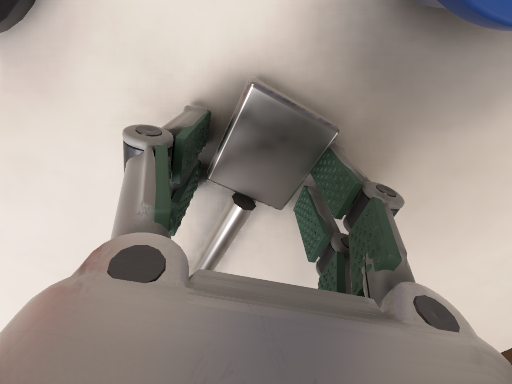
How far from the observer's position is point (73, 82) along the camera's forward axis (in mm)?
117

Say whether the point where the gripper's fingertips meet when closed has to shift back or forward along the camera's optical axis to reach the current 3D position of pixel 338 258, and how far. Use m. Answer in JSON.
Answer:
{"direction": "back", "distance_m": 0.029}

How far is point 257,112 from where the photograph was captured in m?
0.11

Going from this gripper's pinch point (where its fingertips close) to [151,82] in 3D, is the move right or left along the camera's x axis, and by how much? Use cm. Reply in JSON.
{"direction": "left", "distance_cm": 5.3}

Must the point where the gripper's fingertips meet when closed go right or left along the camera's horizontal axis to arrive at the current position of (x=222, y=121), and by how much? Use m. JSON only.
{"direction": "left", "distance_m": 0.019}

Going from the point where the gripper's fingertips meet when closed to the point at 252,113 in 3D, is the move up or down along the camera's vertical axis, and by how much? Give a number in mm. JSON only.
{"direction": "up", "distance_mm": 30}

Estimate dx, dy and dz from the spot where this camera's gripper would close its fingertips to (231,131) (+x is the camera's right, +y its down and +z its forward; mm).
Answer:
(-13, -22, -12)

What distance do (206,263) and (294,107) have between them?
114 mm

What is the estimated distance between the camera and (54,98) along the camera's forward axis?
121 mm

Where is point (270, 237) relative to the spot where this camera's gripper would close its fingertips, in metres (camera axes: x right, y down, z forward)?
(0.010, 0.041, 0.045)

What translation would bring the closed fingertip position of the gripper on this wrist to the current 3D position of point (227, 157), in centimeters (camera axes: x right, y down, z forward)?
(-1.6, -1.1, -0.4)

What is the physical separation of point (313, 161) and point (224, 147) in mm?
48

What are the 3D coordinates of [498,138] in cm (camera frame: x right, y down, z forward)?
(13.9, -3.1, 13.4)

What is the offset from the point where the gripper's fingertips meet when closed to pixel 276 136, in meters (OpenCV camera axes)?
(0.010, -0.020, -0.011)

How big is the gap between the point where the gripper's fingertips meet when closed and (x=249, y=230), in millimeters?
54

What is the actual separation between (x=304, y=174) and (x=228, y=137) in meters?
0.05

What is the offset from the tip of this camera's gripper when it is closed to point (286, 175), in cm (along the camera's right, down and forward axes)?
(1.7, -0.1, 0.2)

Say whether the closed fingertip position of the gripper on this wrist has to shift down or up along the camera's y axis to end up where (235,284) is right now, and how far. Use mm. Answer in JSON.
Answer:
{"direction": "down", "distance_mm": 25}

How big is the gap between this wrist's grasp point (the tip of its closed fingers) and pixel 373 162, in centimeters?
7.2

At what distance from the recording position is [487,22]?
6.7 centimetres
